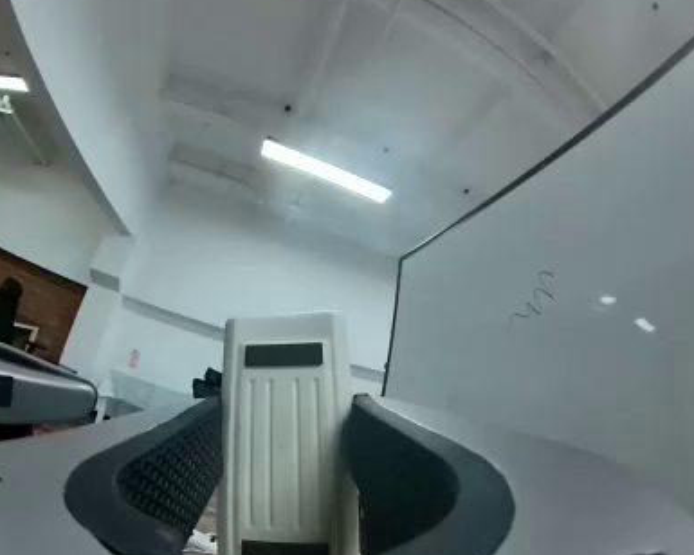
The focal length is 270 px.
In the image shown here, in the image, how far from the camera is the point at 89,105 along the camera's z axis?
1204 millimetres

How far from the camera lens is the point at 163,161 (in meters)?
2.63

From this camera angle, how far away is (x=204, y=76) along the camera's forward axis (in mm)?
1986

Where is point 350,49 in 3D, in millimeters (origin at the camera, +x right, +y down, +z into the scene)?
(94, -1772, 1742)

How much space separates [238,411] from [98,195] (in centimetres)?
297.5

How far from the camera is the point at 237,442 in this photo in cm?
8.7

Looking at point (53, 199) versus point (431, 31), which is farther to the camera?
point (53, 199)

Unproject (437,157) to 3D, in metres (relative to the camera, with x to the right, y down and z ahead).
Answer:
(0.958, -1.213, 2.651)

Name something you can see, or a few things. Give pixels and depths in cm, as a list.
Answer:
- squiggle [543,289]: 50.7 cm
- cream-white eraser [285,451]: 8.9 cm

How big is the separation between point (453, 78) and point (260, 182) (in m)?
2.35

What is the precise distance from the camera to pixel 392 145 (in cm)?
258.3

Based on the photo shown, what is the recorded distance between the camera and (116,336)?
8.026ft

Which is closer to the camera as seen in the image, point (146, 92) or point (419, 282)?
point (419, 282)

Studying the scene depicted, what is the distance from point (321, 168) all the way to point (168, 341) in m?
2.54

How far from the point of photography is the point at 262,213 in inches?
134.83

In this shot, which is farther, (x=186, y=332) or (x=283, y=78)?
(x=186, y=332)

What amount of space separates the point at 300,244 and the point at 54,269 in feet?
10.38

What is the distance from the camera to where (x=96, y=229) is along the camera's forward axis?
2425mm
